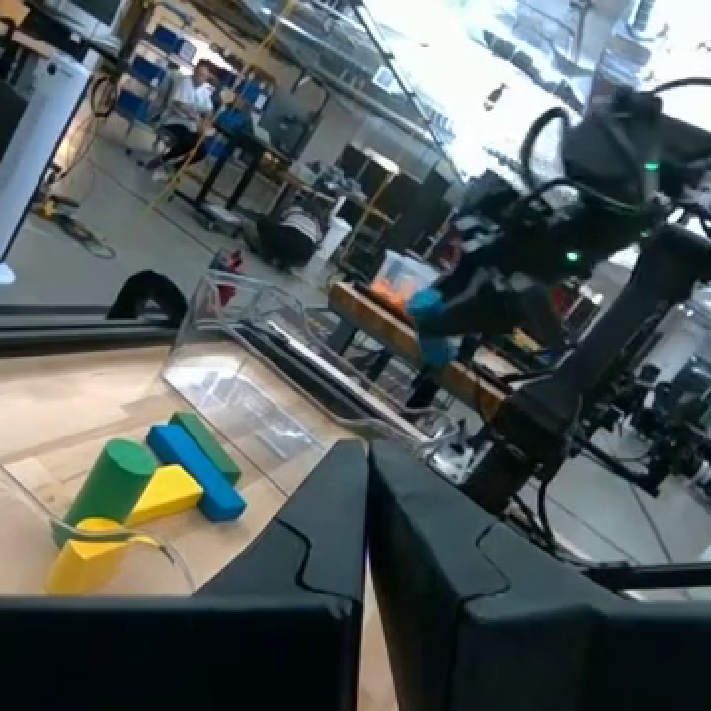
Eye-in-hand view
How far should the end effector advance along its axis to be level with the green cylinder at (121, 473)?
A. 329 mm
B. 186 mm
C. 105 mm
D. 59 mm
B. 186 mm
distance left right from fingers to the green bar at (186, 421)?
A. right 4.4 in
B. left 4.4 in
B. left 4.4 in
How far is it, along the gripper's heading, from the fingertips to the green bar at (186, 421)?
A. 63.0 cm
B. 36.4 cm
B. 36.4 cm
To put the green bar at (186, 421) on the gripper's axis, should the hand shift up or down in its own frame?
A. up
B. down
B. down
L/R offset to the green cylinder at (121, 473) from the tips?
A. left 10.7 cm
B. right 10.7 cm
A. left 10.7 cm
